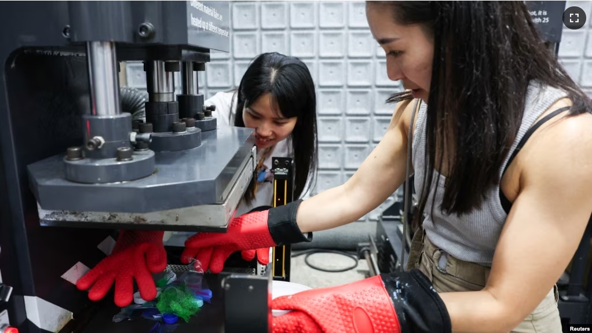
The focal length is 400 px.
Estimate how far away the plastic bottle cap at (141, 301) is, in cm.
66.2
